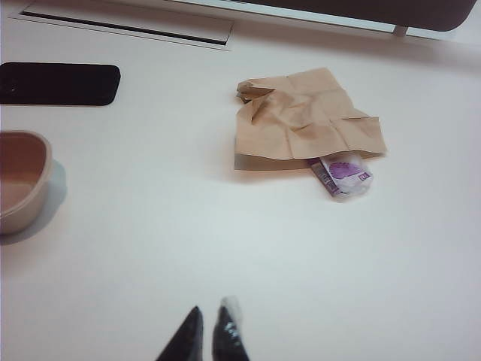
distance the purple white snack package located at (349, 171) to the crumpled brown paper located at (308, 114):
0.091 meters.
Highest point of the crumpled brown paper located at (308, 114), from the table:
0.044 meters.
